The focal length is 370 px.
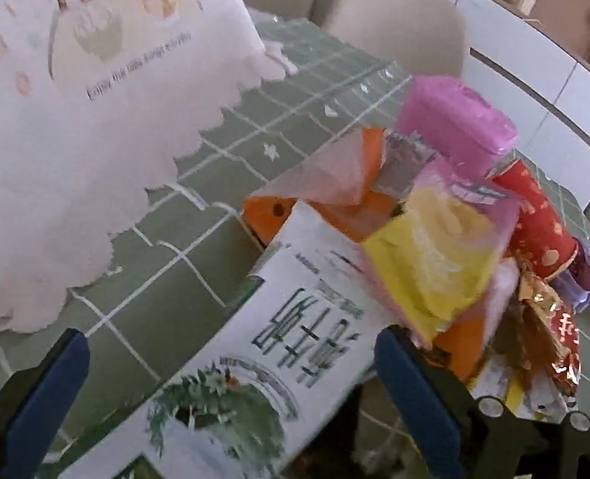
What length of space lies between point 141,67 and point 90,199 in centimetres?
10.1

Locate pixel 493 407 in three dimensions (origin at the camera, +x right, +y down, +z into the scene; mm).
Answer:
(50, 40, 73)

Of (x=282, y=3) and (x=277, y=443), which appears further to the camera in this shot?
(x=282, y=3)

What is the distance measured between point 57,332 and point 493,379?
0.734ft

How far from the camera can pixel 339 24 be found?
81.9 centimetres

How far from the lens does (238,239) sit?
0.664ft

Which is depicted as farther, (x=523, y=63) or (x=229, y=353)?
(x=523, y=63)

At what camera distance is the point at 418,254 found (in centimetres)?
13.4

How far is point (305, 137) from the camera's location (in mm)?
301

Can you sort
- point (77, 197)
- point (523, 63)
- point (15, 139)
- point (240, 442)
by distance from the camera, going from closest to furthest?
point (240, 442)
point (15, 139)
point (77, 197)
point (523, 63)

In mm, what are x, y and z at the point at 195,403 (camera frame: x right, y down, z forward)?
(-32, 57, 114)

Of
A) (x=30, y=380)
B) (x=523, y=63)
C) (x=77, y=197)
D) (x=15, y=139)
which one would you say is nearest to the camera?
(x=30, y=380)

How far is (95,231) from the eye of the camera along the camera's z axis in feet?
0.582

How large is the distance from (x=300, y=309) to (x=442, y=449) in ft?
0.247

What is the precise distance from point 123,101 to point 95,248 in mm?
99

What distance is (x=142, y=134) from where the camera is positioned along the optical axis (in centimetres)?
21.9

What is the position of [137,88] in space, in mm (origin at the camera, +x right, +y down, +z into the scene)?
(-101, -101, 213)

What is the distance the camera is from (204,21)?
271 millimetres

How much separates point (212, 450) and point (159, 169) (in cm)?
17.8

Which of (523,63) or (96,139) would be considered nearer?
(96,139)

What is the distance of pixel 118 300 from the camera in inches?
6.24

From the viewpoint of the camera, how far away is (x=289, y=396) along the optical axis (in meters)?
0.119

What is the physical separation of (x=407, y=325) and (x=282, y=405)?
0.052 metres
